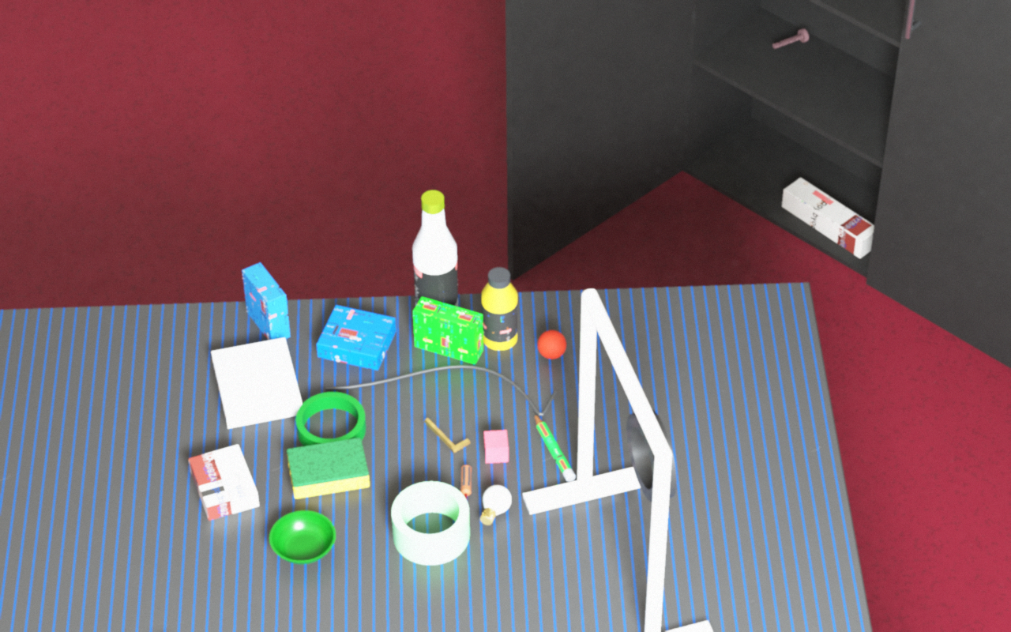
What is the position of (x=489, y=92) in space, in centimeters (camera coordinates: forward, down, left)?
(470.5, -43.5, 3.2)

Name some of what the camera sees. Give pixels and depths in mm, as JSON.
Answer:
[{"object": "box", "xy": [223, 482], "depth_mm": 3169}]

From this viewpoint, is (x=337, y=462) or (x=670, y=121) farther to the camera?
(x=670, y=121)

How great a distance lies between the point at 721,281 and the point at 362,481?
1321 mm

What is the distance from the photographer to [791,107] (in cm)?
424.9

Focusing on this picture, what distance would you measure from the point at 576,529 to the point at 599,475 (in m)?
0.088

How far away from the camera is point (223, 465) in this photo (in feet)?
10.463

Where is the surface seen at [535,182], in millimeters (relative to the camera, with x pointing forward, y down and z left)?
(4219, -232, -52)

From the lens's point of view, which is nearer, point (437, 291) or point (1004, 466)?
point (437, 291)

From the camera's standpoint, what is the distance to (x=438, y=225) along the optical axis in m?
3.268

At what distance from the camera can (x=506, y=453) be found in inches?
126.59

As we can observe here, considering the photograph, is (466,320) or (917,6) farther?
(917,6)

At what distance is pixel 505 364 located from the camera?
335.1 centimetres

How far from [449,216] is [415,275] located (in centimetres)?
113.2

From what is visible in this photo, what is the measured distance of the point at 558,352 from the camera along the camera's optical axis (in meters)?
3.336

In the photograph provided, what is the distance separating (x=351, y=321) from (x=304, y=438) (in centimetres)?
21.5

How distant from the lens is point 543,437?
3245 mm

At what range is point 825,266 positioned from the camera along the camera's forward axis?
4.367m
